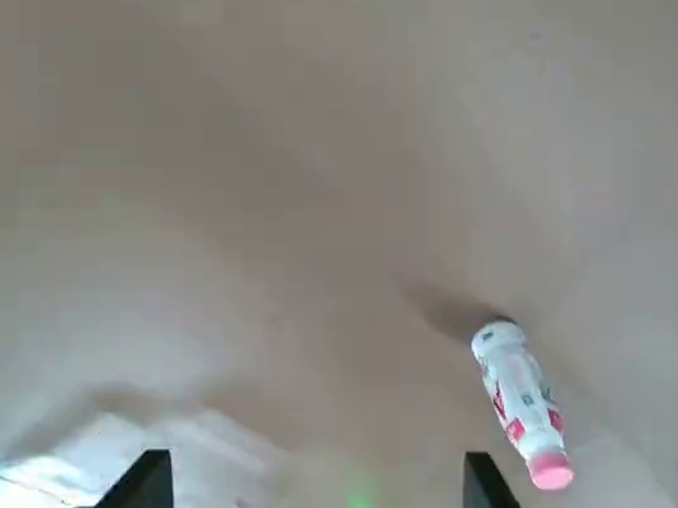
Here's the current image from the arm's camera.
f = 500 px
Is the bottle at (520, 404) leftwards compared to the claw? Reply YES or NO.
NO
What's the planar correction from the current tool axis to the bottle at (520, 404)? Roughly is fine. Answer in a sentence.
It's 190 mm to the right and 114 mm down in the gripper's frame.
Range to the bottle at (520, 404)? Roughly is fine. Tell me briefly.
Close to 540 mm.
